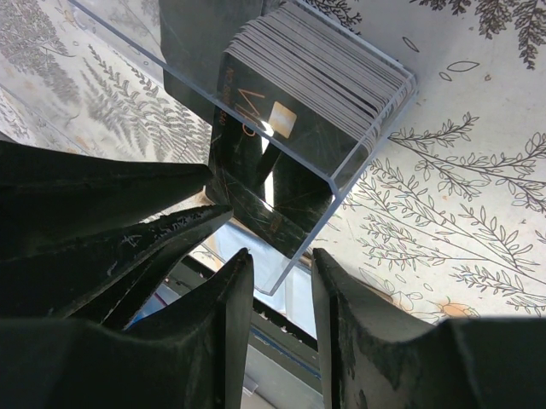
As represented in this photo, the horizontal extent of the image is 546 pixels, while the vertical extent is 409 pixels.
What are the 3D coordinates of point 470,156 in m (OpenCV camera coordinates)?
(0.073, -0.018, 0.133)

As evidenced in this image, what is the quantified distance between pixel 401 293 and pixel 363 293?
13.6 cm

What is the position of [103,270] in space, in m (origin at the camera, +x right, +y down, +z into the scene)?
(-0.045, 0.018, 0.098)

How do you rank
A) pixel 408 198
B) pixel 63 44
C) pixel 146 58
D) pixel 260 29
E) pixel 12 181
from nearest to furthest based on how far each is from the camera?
pixel 12 181
pixel 260 29
pixel 408 198
pixel 146 58
pixel 63 44

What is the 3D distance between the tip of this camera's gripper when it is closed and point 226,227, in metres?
0.136

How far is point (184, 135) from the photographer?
0.244 m

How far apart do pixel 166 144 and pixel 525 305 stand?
0.772ft

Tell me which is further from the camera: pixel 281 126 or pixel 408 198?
pixel 408 198

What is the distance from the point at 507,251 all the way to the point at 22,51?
0.375m

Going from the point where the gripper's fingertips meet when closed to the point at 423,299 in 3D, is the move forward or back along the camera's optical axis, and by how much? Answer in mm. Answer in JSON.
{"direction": "forward", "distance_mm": 58}

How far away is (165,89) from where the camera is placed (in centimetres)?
21.8

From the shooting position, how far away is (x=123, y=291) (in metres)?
0.127

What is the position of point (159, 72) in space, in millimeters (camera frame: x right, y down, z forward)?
(-65, -76, 215)

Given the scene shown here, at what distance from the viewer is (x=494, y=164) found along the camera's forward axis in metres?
0.130

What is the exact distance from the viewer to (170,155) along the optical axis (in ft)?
0.903

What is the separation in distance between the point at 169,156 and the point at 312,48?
0.597ft

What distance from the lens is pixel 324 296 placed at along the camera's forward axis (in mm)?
102

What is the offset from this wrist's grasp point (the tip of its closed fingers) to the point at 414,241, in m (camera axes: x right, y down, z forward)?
(0.066, -0.002, 0.032)

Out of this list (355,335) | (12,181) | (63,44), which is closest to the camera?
(355,335)

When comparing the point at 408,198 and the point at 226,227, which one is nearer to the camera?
the point at 408,198

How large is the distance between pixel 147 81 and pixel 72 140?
0.198m

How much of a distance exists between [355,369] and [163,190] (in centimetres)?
10.4

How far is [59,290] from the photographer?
8.6 centimetres

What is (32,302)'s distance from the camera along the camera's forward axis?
0.263 feet

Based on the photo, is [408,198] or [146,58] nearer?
[408,198]

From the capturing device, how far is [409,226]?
0.176 metres

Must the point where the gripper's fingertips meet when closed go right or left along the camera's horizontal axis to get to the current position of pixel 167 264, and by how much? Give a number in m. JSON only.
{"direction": "left", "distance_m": 0.044}
